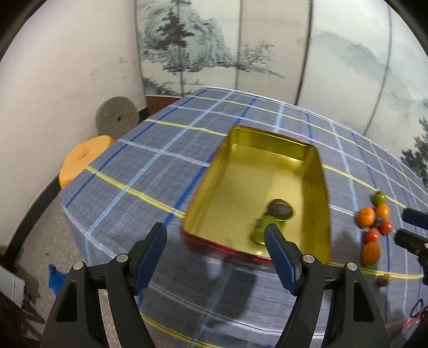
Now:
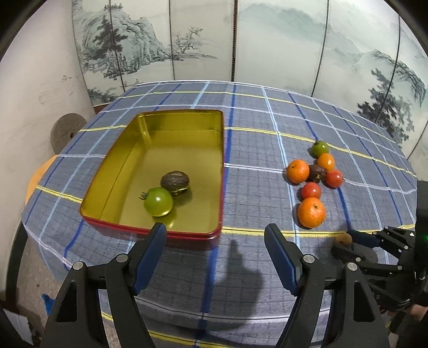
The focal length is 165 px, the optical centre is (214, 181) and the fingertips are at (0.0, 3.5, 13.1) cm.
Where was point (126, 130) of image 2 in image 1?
[225, 140]
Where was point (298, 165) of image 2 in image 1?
[368, 212]
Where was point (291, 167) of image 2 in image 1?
[362, 213]
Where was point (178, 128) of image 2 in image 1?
[267, 149]
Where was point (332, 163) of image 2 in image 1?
[387, 213]
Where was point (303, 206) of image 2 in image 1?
[369, 248]
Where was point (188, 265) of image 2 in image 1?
[285, 290]
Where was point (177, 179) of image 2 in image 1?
[286, 209]
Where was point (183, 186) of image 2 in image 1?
[289, 217]
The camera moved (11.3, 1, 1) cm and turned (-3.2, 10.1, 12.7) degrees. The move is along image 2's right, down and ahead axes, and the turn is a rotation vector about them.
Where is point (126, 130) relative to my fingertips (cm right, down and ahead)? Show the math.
Same point in image 1: (225, 140)
Lens distortion: too large to triangulate
Depth ≈ 25.8 cm
Right of the camera ≈ -15.9 cm
Down from the camera ≈ -9.2 cm
Offset = (right, down, depth) - fingertips = (-15.9, -9.2, 25.8) - (0.0, 3.5, 13.1) = (-15.9, -12.7, 12.7) cm
Between the fingers? no
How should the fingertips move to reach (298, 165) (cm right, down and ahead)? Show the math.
Same point in image 1: (368, 212)
Lens distortion: too large to triangulate
Depth ≈ 22.5 cm
Right of the camera ≈ 12.7 cm
Down from the camera ≈ -2.4 cm
Offset = (right, down, depth) - fingertips = (12.7, -2.4, 22.5) - (0.0, 3.5, 13.1) = (12.7, -5.9, 9.4) cm
Between the fingers? no
